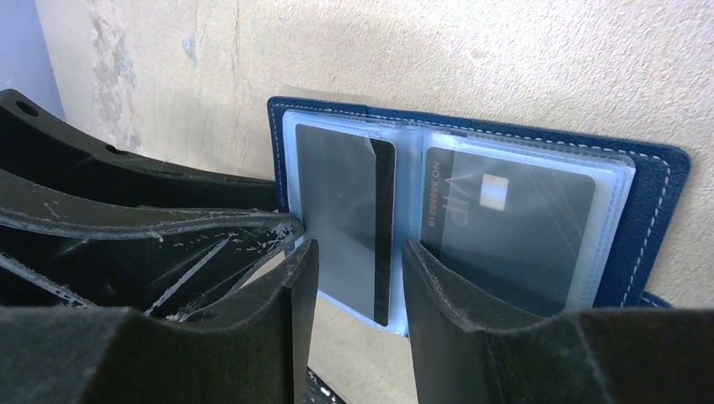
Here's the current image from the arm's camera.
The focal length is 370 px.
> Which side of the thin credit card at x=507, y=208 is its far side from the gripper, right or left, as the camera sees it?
Right.
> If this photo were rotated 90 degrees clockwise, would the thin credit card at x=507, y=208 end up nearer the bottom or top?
Bottom.
